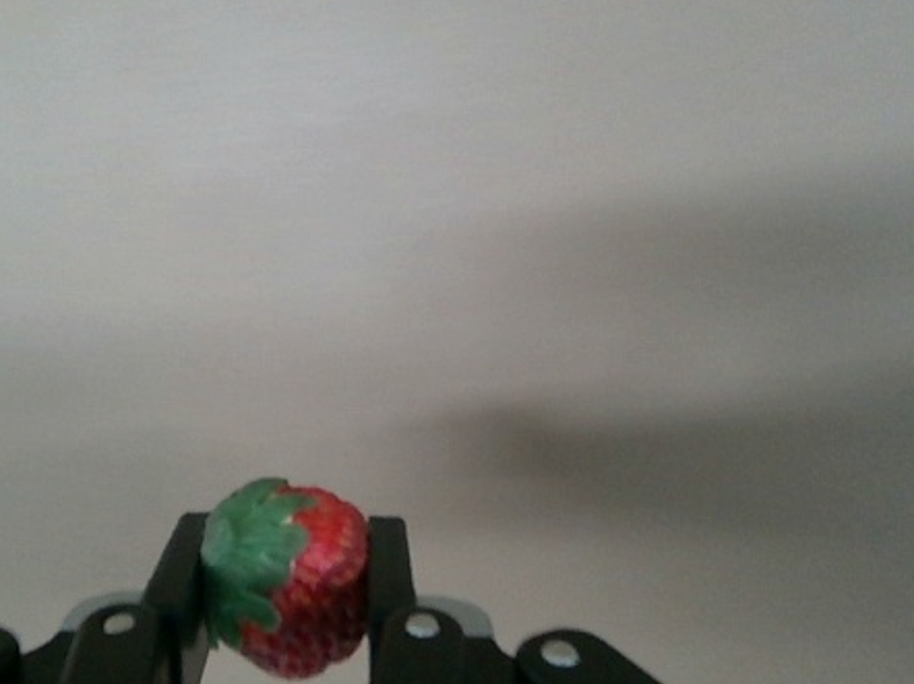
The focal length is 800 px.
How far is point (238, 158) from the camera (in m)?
0.252
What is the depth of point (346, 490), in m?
0.260
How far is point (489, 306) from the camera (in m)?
0.240
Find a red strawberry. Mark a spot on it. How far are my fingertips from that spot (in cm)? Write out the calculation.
Where the fingertips would meet: at (295, 563), depth ~ 16.4 cm
Red strawberry: at (286, 546), depth ~ 13.3 cm
Ahead = object depth - fingertip depth = 13.3 - 16.4 = -3.1 cm
Right of the fingertips ~ 0.0 cm
Down from the fingertips ~ -1.4 cm
Distance = sqrt(ahead**2 + right**2 + down**2) = sqrt((-3.1)**2 + 0.0**2 + (-1.4)**2) = 3.4 cm
